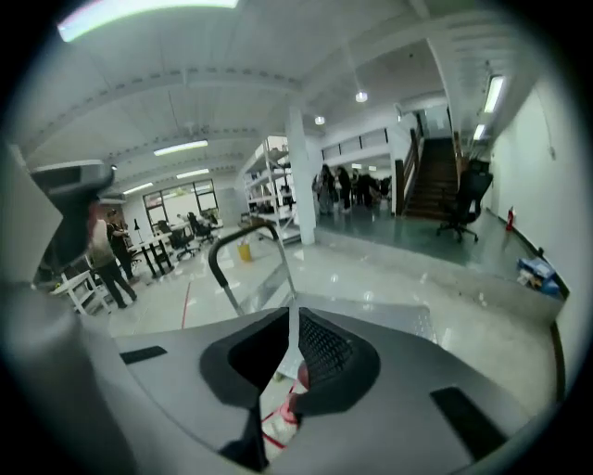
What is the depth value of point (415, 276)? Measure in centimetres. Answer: 126.1 cm.
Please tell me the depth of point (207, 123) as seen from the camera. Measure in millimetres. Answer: 2076 mm.
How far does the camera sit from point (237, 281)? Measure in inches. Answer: 69.9 in.
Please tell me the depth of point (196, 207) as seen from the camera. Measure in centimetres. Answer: 528.9 cm.
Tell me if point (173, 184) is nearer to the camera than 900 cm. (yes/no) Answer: Yes.
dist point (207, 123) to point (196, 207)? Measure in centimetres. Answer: 414.1 cm.
